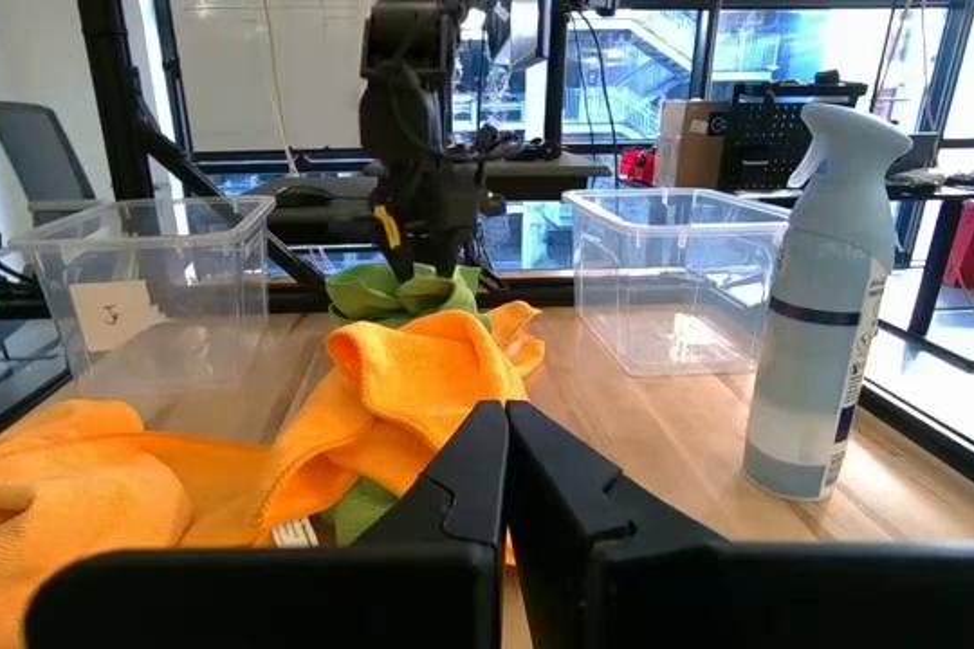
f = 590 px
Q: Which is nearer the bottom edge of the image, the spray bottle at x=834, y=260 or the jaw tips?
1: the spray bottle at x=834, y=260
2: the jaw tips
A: 2
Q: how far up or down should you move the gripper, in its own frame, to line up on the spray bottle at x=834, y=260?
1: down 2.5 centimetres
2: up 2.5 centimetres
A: 1
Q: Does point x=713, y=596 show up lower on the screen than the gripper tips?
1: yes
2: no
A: 1
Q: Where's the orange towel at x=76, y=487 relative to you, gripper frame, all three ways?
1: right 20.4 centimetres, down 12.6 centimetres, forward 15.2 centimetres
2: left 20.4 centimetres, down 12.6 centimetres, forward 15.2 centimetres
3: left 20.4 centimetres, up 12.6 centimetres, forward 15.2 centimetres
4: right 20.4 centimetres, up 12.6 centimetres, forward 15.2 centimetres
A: 2
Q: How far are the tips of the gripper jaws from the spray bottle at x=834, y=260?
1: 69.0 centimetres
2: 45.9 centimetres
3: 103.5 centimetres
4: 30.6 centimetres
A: 4
